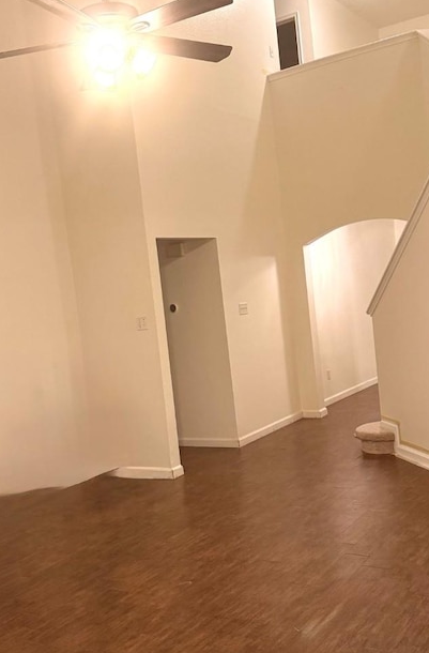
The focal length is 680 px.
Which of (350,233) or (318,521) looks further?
(350,233)

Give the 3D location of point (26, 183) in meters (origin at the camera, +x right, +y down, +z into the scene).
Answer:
(-1.63, -1.24, 6.07)

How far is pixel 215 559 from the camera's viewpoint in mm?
4093

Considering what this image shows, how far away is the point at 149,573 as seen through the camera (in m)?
4.02

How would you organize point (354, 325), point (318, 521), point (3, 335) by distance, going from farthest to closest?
point (354, 325)
point (3, 335)
point (318, 521)

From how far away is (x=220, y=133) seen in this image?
6.95 m

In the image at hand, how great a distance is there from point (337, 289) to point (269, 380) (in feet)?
6.53

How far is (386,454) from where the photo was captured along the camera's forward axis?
5829mm

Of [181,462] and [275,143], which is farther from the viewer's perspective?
[275,143]

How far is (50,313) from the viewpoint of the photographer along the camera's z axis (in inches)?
244

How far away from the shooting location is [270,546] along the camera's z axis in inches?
165

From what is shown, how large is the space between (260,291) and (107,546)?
3.54m

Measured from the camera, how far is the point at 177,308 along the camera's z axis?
284 inches

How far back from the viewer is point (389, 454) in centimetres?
582

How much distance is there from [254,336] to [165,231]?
164 centimetres

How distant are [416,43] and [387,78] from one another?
42 cm

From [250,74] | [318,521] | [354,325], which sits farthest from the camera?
[354,325]

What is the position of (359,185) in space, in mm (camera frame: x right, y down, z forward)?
(1551, -1495, 7203)

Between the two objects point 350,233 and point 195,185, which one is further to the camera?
point 350,233

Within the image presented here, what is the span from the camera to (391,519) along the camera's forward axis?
431 cm

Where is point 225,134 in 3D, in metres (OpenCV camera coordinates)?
(0.12, -1.96, 7.01)

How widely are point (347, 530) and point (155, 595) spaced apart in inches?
50.9

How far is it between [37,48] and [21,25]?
2.33 m
